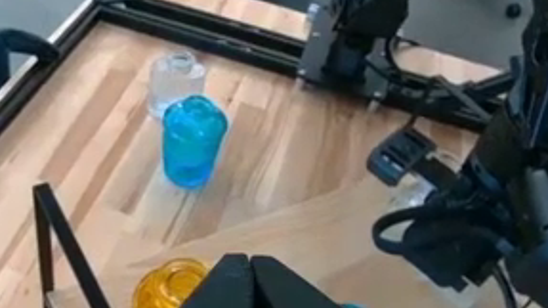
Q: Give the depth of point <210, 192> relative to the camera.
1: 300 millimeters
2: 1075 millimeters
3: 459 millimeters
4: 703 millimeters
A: 4
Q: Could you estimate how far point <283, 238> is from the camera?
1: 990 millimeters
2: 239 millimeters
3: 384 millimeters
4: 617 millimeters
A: 4
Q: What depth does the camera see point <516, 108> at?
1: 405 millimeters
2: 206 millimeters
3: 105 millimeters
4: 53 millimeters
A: 1
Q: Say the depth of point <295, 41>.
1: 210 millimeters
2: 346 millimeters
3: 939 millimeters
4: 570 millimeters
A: 3
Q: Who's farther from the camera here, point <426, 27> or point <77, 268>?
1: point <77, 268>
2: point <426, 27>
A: 2
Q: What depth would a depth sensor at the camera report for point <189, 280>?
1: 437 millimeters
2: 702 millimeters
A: 1
